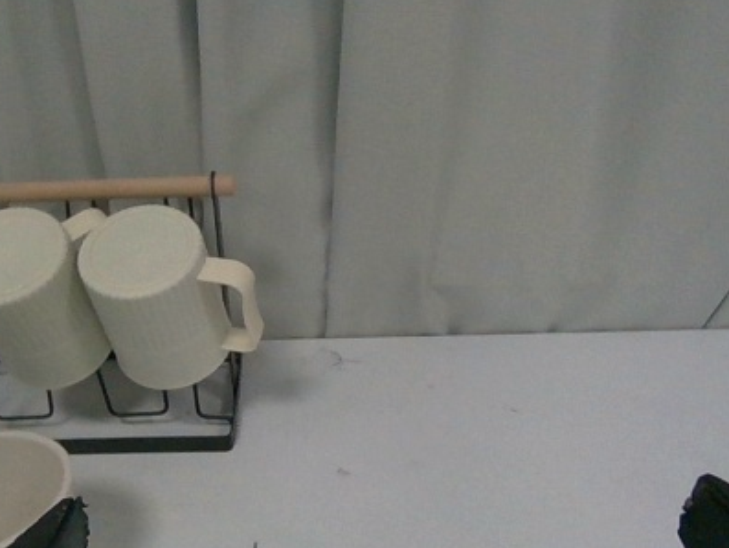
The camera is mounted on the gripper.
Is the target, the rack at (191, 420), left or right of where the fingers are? Left.
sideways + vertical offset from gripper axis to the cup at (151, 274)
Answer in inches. Left 3.6 in and down 4.3 in.
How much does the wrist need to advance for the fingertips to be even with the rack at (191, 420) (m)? 0.357 m.
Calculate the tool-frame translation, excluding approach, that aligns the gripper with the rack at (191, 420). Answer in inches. Left 3.4 in and down 9.8 in.
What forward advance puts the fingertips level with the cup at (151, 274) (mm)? 303 mm.
